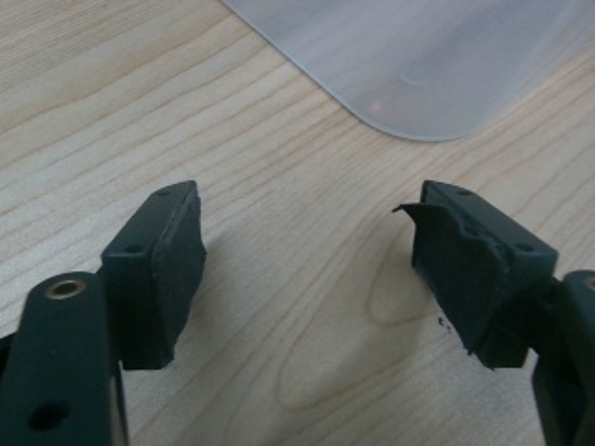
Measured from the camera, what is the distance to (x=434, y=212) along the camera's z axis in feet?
0.29

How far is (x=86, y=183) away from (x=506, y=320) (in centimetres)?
11.2

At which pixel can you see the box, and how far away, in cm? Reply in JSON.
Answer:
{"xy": [434, 84], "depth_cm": 13.8}

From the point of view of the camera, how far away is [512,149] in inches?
5.09

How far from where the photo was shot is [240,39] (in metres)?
0.14

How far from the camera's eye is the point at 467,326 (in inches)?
3.18

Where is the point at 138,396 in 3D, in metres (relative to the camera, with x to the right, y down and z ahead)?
(-0.037, 0.041, 0.093)

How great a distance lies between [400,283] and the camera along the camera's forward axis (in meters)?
0.11

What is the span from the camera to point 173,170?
11.9 cm

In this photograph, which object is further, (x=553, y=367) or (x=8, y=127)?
(x=8, y=127)

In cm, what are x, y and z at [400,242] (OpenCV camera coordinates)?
(2.9, 0.5, 11.3)

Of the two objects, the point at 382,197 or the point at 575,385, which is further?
the point at 382,197

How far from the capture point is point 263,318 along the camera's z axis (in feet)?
0.34

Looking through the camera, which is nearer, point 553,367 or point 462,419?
point 553,367

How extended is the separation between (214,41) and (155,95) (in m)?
0.03

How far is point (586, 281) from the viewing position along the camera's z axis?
0.07 metres

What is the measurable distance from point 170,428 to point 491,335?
71 mm

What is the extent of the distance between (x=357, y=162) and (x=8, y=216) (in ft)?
0.34
